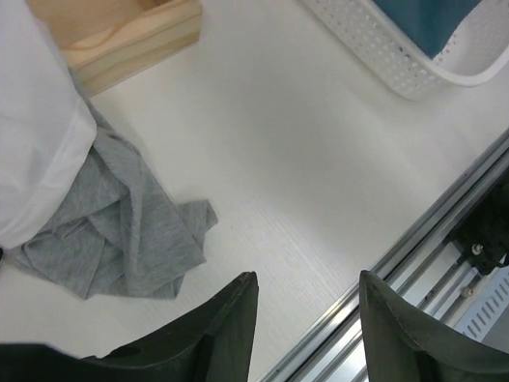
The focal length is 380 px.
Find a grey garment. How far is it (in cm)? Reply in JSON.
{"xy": [118, 239], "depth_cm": 31.3}
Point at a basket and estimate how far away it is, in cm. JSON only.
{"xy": [489, 36], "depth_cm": 49.8}
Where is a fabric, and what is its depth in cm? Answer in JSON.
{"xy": [42, 125], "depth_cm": 25.3}
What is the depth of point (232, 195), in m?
0.374
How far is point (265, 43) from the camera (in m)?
0.421
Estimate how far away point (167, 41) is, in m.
0.355
